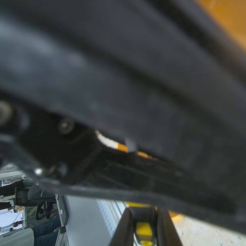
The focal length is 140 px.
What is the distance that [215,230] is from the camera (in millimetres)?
164

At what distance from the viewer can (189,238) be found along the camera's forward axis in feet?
0.639

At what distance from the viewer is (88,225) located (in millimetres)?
521

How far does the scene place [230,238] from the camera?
0.491ft

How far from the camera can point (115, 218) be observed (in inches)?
14.66

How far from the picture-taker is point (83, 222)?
1.848ft

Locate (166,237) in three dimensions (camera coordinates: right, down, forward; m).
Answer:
(0.021, 0.050, 0.060)

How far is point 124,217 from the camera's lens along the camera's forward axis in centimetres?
7.7

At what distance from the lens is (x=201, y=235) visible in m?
0.179

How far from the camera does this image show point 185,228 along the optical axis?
0.657ft
